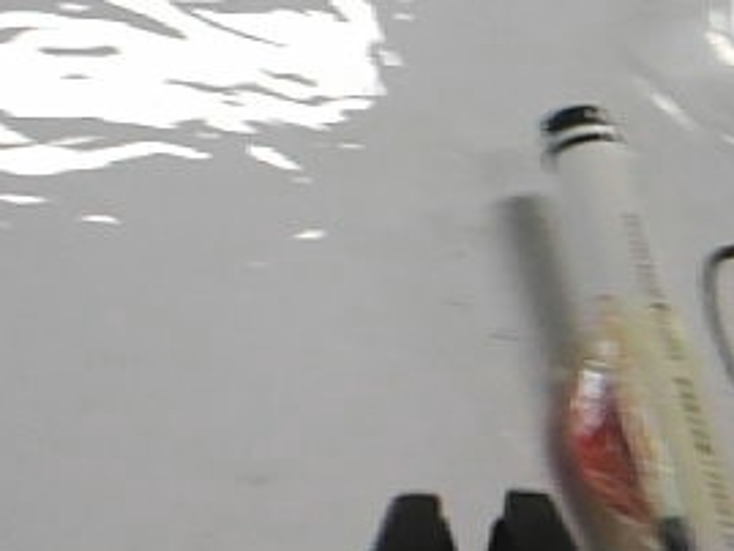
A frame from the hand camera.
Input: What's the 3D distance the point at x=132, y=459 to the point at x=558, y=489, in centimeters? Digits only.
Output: 8.1
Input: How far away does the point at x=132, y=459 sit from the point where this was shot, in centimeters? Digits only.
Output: 22.7
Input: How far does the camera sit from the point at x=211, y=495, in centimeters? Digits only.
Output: 23.0
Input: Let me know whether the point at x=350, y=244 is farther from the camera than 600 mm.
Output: no
